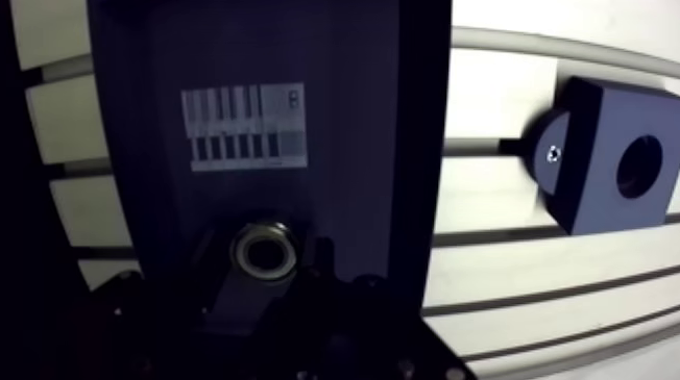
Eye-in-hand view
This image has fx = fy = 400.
Input: Does the camera see the surface at <653, 191> at a greater distance than the surface at <568, 333>? (Y/N)
Output: N
Input: How far is the surface at <234, 157> from me, looking through this camera? (in inches) Answer in a sentence.
Output: I'd say 6.4 inches.
Input: Which sits further from the lens, the surface at <335, 124> or the surface at <597, 296>? Answer in a sentence.
Output: It's the surface at <597, 296>.
Input: The surface at <588, 346> is further than the surface at <227, 83> by how much? (in inches) Tell me briefly.
Output: Close to 4.3 inches.
Input: From the surface at <588, 346>, how far is the surface at <227, 83>? (in inches) Answer in a sentence.
Output: That's roughly 12.4 inches.
